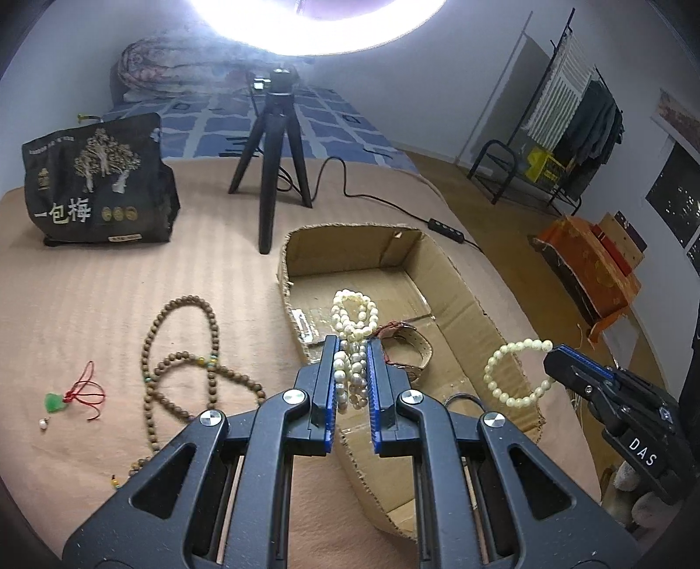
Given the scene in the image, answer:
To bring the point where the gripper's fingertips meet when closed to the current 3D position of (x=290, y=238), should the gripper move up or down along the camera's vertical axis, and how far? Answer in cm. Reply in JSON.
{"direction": "up", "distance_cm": 6.8}

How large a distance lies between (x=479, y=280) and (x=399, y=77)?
1.488 m

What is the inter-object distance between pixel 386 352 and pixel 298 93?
1125 millimetres

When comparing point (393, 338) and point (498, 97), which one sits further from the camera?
point (498, 97)

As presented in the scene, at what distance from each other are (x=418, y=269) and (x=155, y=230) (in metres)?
0.307

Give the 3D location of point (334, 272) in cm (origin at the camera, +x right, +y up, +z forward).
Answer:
(-1.8, 0.5, 29.3)

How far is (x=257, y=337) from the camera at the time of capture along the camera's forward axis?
0.225 metres

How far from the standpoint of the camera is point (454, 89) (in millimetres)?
1382

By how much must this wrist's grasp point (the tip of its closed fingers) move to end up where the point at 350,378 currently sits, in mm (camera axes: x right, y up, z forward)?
(0, -9, -19)

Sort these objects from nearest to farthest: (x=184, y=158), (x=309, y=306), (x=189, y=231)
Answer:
1. (x=309, y=306)
2. (x=189, y=231)
3. (x=184, y=158)

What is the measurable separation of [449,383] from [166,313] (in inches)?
11.04

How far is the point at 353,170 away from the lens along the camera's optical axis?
498 mm

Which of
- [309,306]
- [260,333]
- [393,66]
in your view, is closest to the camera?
[260,333]

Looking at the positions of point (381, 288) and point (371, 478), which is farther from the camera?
point (381, 288)

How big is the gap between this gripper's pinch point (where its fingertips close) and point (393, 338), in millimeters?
138

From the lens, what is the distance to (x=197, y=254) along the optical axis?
0.861 feet

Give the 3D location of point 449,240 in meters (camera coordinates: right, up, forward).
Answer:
(0.167, 0.062, 0.433)

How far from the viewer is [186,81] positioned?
621mm

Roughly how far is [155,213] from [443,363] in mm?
342

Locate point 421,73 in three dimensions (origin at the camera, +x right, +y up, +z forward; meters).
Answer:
(0.428, 1.240, 1.264)

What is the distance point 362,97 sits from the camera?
52.38 inches

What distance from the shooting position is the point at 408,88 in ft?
4.384

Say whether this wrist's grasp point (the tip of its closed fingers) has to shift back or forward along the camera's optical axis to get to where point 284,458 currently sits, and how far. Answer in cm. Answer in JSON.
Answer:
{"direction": "back", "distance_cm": 7.5}

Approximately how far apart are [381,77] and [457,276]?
59.75 inches

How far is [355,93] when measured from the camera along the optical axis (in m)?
1.302

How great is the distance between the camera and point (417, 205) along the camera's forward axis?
48.1 cm

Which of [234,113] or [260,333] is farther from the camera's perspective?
[234,113]
